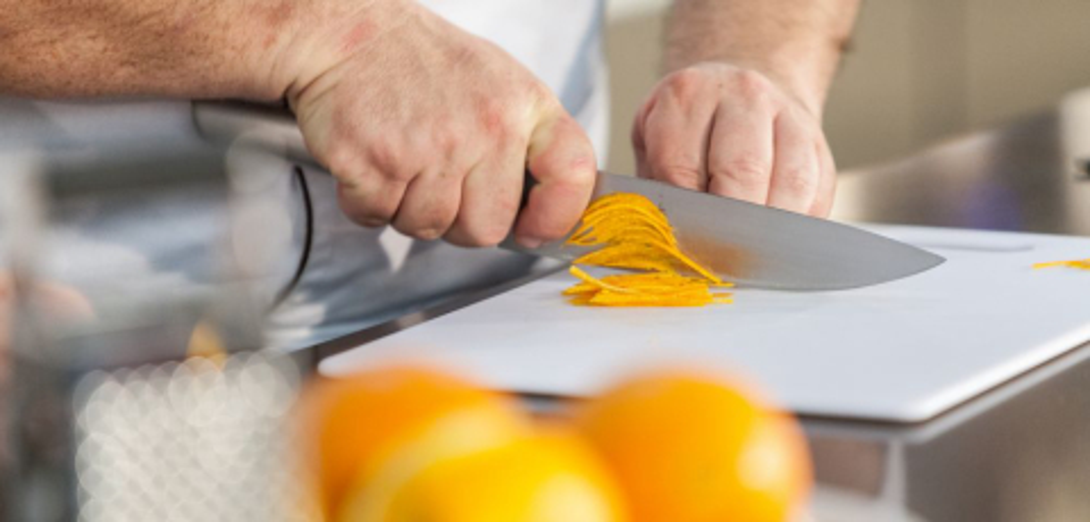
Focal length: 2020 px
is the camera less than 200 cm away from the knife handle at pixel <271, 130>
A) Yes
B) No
A
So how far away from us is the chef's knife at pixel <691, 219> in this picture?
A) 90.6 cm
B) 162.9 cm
A
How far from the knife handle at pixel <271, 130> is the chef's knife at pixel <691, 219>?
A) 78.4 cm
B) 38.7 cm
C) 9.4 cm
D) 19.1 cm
D
